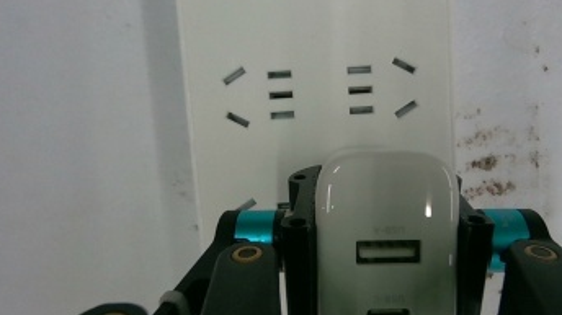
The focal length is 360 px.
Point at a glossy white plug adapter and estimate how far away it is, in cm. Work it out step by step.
Position in the image: (386, 191)
Opposite edges: (317, 261), (453, 261)
Size in pixels = 453 - 317 = 136 px
Real size ≈ 3.0 cm
Distance = focal length × real size / size in pixels = 360 × 3.0 / 136 = 7.9 cm
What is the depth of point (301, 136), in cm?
11.4
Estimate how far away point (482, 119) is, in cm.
14.3
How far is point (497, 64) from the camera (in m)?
0.141
